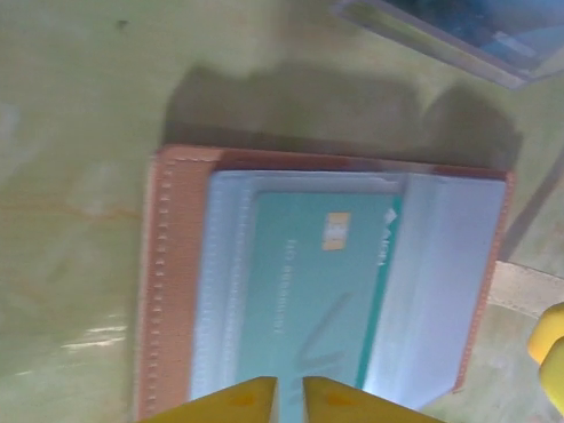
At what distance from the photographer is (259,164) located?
0.372ft

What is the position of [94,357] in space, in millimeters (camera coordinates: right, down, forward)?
(-44, 34, 103)

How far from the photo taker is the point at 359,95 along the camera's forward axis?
13.3 cm

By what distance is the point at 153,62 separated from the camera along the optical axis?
0.096 meters

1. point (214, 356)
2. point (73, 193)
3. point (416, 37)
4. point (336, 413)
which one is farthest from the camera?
point (416, 37)

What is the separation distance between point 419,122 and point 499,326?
0.142m

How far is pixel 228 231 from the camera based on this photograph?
0.347 feet

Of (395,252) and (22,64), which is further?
(395,252)

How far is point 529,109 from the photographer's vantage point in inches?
7.72

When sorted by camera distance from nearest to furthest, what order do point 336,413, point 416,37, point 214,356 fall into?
point 336,413 < point 214,356 < point 416,37

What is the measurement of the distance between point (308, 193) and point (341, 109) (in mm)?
30

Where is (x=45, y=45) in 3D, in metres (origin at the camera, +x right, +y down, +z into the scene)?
(-0.043, -0.030, 0.083)

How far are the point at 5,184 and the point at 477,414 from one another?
0.867 ft

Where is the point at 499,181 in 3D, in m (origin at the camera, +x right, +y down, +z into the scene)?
(0.085, -0.012, 0.176)

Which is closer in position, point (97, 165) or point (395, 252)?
point (97, 165)

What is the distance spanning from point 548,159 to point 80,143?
8.48 inches

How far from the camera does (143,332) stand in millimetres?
107

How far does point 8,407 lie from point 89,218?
4.4 cm

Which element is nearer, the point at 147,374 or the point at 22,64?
the point at 22,64

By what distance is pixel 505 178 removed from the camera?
0.183 metres

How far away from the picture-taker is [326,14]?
0.119 meters

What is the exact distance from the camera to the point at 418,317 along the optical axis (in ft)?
0.526

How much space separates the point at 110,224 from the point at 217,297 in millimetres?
30
